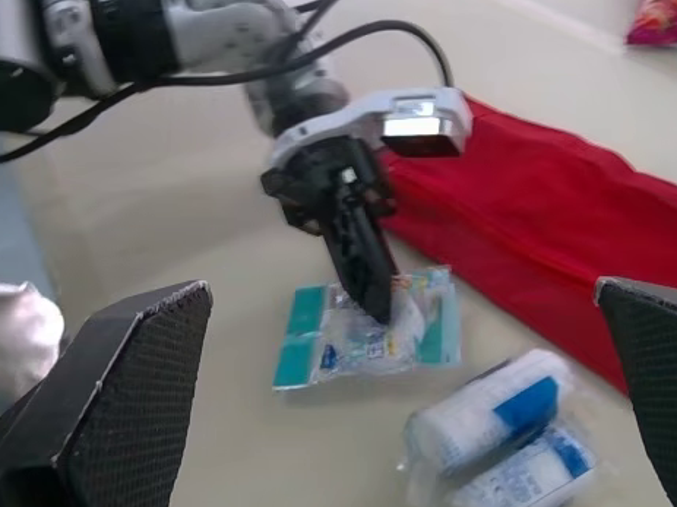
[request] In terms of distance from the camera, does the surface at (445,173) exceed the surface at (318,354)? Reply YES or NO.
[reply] YES
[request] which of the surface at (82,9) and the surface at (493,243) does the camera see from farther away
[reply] the surface at (493,243)
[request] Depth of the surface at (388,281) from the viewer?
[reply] roughly 32.7 centimeters
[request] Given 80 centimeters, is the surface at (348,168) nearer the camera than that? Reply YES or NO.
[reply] YES
